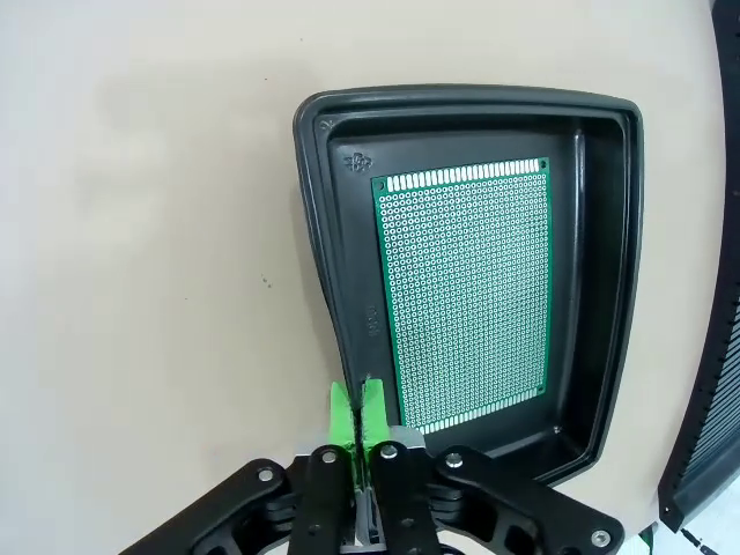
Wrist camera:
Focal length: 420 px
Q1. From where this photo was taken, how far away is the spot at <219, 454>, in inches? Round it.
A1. roughly 6 inches

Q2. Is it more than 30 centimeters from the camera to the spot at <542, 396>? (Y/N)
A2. N

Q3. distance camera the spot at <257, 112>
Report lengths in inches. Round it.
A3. roughly 5 inches

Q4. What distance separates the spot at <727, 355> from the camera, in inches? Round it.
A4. roughly 9 inches

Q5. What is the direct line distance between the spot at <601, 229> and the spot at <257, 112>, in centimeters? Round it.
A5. roughly 14 centimeters

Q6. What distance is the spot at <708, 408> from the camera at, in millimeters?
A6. roughly 246 millimeters

